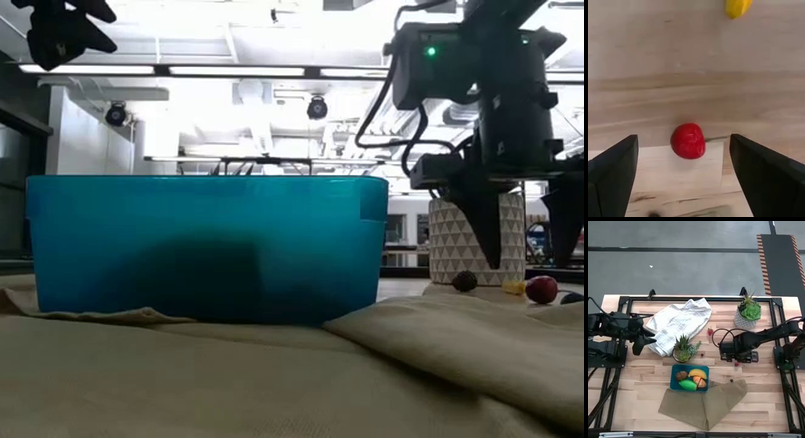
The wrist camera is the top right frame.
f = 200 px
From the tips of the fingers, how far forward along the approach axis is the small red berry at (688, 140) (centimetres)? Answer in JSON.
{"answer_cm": 1.3}

